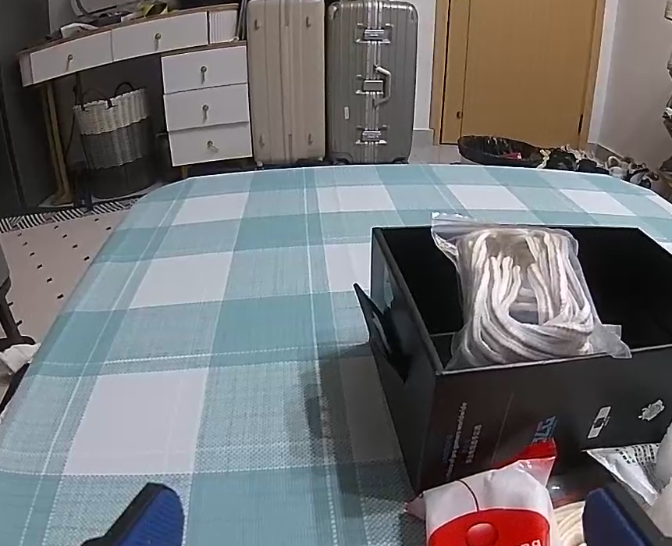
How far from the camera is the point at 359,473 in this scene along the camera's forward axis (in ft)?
0.657

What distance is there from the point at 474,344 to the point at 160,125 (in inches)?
83.05

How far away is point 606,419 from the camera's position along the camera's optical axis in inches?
6.85

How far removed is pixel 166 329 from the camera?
303 millimetres

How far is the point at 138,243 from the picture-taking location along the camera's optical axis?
425 mm

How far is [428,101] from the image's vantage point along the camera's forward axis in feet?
7.651

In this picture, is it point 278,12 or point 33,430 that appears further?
point 278,12

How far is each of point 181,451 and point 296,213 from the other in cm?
29.6

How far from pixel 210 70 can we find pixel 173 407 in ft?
5.893

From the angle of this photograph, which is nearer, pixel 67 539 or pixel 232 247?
pixel 67 539

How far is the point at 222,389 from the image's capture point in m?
0.252

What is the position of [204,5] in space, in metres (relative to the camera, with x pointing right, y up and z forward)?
(-0.539, 1.076, 1.651)

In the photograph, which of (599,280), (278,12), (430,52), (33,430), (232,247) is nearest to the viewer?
(33,430)

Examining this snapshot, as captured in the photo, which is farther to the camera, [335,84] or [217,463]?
[335,84]

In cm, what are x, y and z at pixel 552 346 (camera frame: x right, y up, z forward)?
(7.7, -2.5, 15.7)

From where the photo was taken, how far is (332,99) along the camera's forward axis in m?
1.843

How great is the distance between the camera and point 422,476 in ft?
0.574

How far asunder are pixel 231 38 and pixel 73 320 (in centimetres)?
171.5

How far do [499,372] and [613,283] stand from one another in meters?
0.182

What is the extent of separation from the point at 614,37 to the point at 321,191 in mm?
2502

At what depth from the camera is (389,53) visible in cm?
173.1

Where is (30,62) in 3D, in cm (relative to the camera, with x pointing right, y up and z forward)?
(-130.4, 94.3, 159.3)

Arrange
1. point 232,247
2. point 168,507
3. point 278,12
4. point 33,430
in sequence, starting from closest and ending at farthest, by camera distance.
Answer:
1. point 168,507
2. point 33,430
3. point 232,247
4. point 278,12
